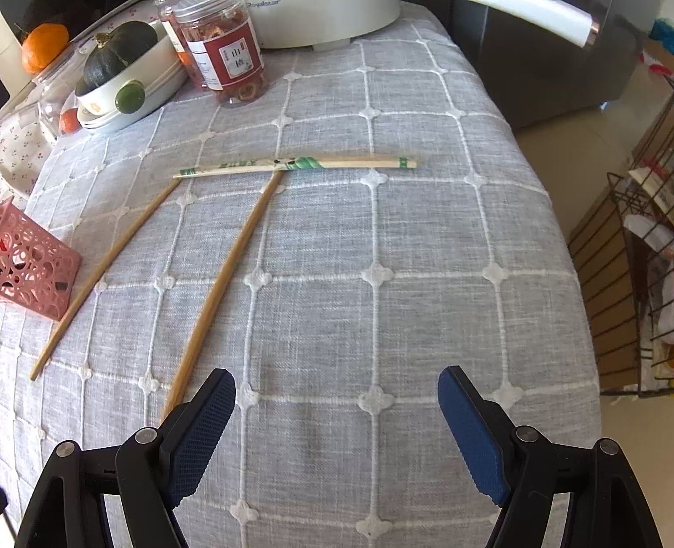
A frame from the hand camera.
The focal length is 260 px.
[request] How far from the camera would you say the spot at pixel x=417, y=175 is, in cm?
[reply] approximately 20.0cm
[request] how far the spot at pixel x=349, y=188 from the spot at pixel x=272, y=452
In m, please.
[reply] approximately 0.171m
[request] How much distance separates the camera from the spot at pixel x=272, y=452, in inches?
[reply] approximately 5.8in
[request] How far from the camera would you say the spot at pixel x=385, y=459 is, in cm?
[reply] approximately 14.0cm
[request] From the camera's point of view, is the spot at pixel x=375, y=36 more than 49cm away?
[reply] no
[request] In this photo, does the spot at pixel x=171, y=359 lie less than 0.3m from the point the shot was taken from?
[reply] yes
